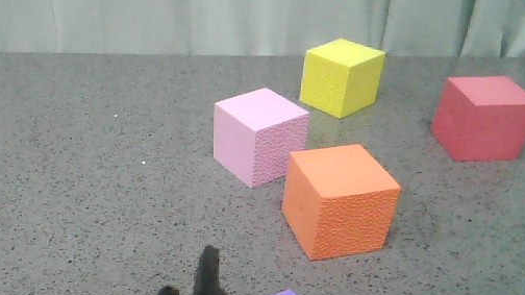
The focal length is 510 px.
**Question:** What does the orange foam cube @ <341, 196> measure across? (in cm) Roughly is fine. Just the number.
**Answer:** 9

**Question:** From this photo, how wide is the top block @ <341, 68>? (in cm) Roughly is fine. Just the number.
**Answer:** 8

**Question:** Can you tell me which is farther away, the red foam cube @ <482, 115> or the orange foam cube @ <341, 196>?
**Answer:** red foam cube

